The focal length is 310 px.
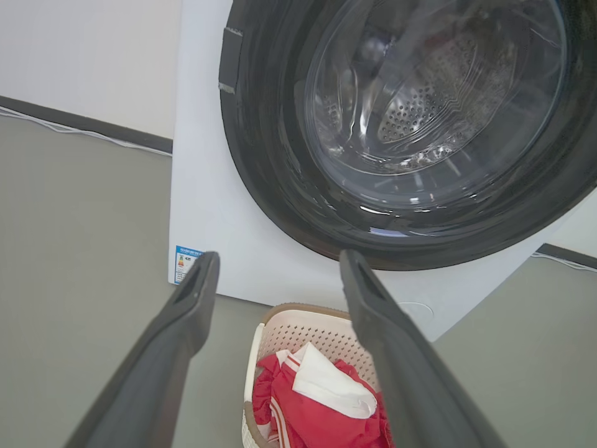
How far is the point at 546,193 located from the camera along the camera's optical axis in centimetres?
38.8

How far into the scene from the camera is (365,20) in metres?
0.34

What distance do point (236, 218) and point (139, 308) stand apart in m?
0.26

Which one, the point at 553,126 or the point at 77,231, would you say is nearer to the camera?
the point at 553,126

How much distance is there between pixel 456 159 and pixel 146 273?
60.4 cm

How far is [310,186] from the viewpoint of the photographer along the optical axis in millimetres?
437

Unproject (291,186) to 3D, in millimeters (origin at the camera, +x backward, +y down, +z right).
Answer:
(-432, -54, -10)

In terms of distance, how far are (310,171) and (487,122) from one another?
0.819ft

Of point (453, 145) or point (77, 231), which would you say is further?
point (77, 231)

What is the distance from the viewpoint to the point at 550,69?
0.35 meters

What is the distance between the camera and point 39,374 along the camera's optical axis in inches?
17.04

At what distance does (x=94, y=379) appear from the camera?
452 mm

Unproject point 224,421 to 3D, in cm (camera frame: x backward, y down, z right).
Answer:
(-46.9, 30.7, -11.4)

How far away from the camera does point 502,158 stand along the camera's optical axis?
414 mm

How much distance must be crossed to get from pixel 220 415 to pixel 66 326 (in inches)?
11.91

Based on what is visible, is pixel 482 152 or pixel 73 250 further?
pixel 73 250

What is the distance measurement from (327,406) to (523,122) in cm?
45.3

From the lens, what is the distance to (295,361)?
45.8cm

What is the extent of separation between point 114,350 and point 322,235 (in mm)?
395

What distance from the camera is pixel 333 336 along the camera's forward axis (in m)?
0.51

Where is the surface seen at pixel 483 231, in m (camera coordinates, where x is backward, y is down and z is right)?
(-0.430, 0.011, 0.257)
